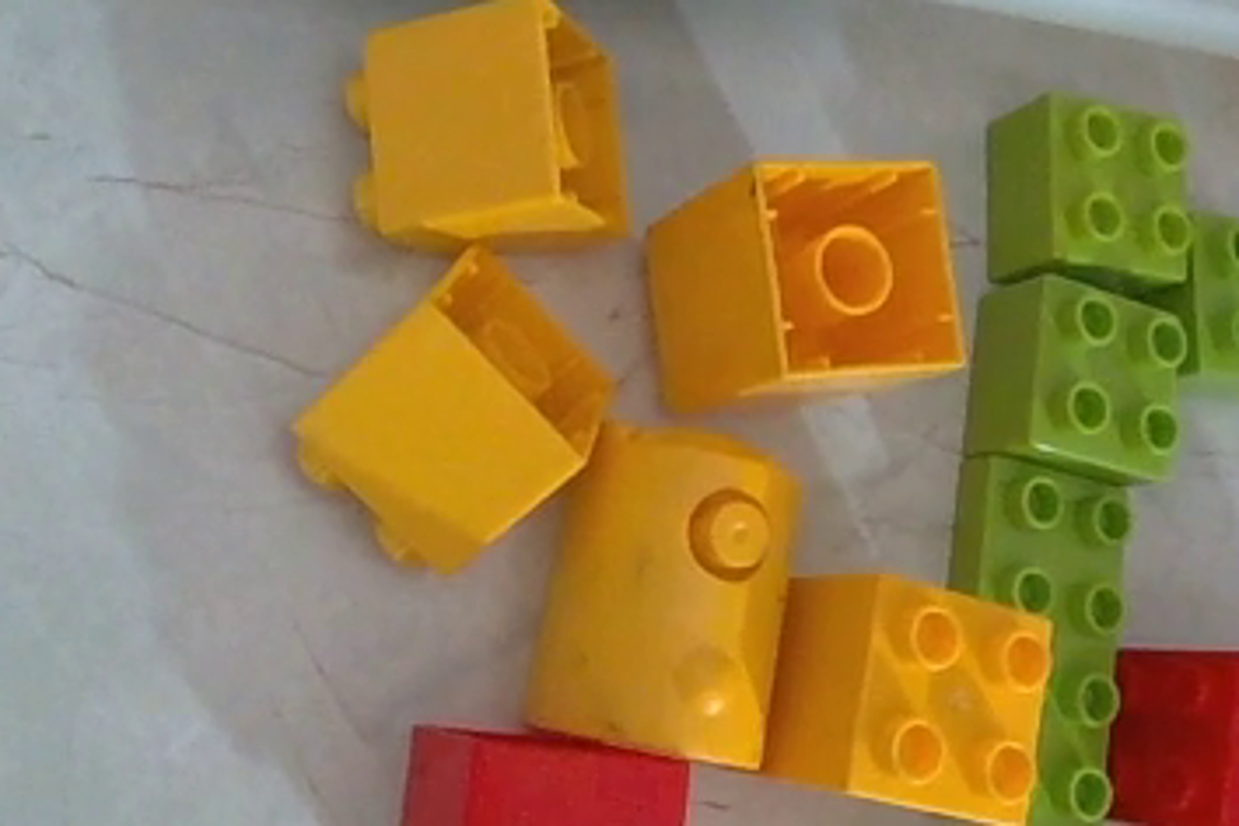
Tell me how wide the green lego seen at 1086,176 is.
Answer: roughly 3.6 cm
What's the distance to the green lego seen at 1086,176 from the camera position?
Answer: It's roughly 24.8 cm from the lens.
